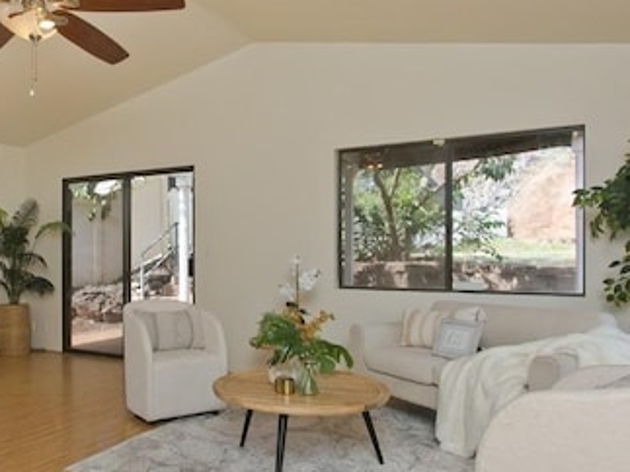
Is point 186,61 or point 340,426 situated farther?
point 186,61

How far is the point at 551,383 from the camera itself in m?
3.56

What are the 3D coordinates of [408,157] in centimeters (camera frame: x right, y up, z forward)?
(80, 72, 561)

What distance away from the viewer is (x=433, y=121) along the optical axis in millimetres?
5449

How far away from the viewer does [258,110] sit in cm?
597

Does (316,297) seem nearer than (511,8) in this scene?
No

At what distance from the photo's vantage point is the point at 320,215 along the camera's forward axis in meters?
5.78

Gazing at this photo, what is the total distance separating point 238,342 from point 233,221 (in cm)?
128

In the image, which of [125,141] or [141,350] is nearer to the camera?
[141,350]

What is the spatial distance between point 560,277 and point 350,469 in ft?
8.49

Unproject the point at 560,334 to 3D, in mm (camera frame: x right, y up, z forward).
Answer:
(1653, -696, 4484)

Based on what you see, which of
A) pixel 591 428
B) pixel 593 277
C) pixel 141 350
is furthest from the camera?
pixel 593 277

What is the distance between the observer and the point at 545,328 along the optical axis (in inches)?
181

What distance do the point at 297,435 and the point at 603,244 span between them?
9.20 ft

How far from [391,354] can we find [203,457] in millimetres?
1780

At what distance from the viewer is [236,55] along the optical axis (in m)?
6.07

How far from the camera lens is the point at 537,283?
5.18 m

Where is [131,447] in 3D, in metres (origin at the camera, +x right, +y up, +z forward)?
(-1.19, -1.38, 3.56)

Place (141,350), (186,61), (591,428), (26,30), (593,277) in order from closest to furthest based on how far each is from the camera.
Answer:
(591,428) → (26,30) → (141,350) → (593,277) → (186,61)

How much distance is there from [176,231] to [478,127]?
10.7 ft

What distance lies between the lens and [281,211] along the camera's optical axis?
19.3ft

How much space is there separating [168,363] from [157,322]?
1.53 feet

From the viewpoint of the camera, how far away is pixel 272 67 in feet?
19.4
